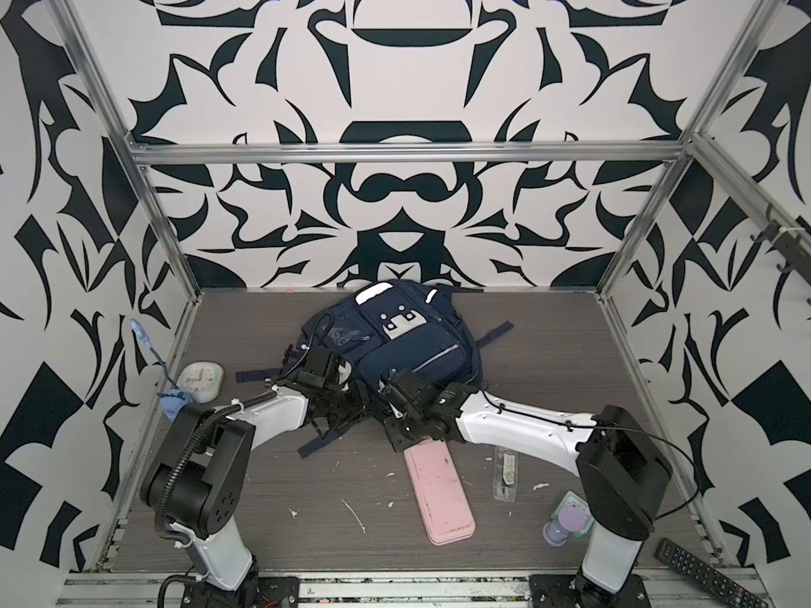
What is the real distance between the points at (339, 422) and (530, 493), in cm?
41.1
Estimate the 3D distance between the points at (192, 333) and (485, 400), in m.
0.88
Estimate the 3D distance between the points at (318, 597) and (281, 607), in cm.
6.4
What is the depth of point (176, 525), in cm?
51.7
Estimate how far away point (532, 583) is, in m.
0.77
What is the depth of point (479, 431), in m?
0.60
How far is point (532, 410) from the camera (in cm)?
56.9
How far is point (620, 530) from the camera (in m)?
0.50
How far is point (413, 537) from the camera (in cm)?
82.6
